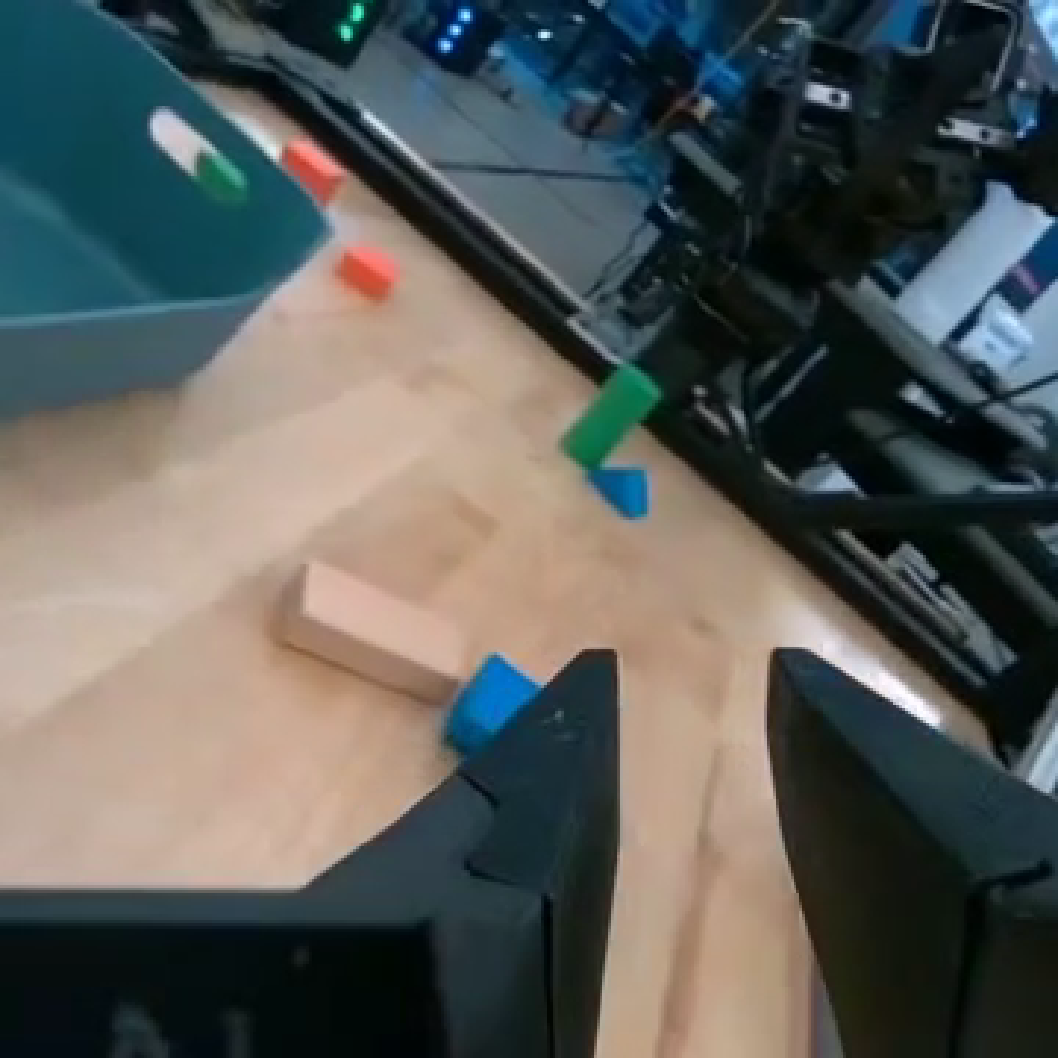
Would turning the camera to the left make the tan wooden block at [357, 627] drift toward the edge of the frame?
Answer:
No
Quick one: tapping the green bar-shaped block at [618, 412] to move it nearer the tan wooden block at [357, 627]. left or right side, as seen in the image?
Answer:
Right
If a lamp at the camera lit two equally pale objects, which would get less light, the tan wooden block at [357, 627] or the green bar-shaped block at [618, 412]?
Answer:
The green bar-shaped block
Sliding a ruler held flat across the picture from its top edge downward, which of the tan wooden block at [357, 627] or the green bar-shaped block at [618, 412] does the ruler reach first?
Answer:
The green bar-shaped block
